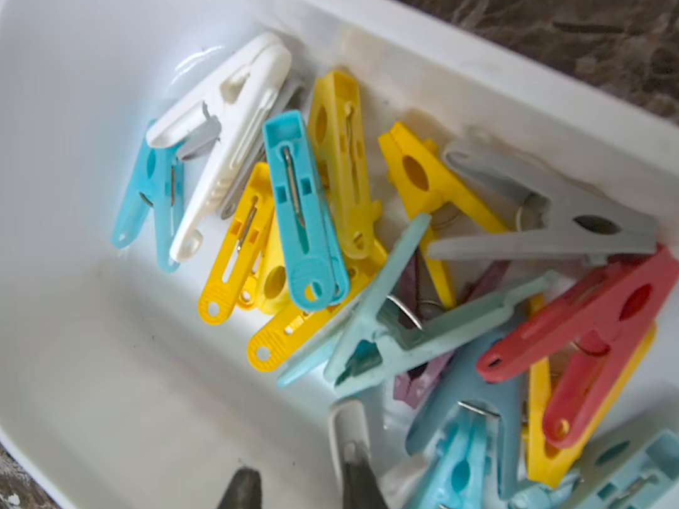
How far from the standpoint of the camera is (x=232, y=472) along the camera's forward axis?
16.7 cm

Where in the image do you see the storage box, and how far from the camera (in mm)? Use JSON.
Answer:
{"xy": [90, 396], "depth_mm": 161}

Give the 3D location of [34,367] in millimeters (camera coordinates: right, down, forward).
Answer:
(-117, 40, 152)

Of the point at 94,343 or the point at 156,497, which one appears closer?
the point at 156,497

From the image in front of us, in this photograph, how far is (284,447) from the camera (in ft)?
0.581

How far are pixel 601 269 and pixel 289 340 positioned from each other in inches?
3.66

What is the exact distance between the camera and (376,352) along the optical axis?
0.134 meters

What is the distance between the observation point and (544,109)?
0.072 meters

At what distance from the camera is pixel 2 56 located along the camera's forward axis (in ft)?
0.362

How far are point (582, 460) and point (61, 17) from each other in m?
0.200

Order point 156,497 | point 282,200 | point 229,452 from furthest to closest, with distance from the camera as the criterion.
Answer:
point 229,452 → point 156,497 → point 282,200

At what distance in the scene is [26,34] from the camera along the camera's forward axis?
11.1 centimetres

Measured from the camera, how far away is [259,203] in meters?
0.144

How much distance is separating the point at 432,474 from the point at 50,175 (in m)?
0.168

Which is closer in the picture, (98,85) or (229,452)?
(98,85)

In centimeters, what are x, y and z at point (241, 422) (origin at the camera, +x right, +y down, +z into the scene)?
(-4.3, 6.7, 18.0)

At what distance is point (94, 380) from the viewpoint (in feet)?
0.545

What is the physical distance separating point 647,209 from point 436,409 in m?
0.079
